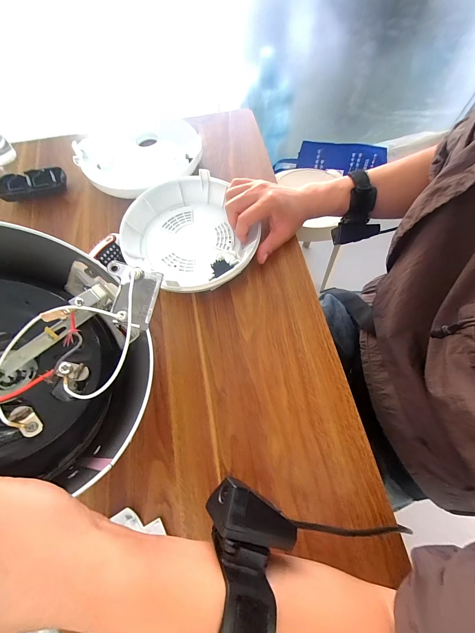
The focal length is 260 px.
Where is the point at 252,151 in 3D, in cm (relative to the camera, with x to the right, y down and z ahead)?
(3.0, -32.3, 49.9)

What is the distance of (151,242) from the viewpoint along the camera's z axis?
1.332 ft

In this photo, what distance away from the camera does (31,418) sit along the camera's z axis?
0.178 m

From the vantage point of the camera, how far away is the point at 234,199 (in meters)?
0.360

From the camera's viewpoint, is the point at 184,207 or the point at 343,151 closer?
the point at 184,207

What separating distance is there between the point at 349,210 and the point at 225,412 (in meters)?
0.351

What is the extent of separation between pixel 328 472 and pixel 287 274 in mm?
257

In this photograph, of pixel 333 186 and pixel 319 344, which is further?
pixel 333 186

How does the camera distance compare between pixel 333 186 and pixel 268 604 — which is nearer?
pixel 268 604

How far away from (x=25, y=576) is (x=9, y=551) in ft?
0.046

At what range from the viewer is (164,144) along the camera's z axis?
1.662 feet

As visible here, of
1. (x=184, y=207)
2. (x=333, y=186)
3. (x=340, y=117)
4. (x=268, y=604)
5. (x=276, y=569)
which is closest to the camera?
(x=268, y=604)

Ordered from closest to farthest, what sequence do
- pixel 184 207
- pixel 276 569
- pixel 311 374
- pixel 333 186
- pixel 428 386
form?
pixel 276 569 → pixel 428 386 → pixel 311 374 → pixel 333 186 → pixel 184 207

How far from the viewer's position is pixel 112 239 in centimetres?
37.9

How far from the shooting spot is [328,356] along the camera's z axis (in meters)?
0.333

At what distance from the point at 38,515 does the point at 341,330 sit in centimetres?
42.2

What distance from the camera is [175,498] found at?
278mm

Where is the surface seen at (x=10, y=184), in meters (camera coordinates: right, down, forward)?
(-0.398, -0.231, 0.449)

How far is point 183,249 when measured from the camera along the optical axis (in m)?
0.395

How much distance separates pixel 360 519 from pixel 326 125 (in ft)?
5.170

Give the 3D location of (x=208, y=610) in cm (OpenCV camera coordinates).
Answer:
(-1.6, 16.6, 14.5)

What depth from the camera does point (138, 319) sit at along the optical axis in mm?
201

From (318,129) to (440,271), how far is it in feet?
4.542
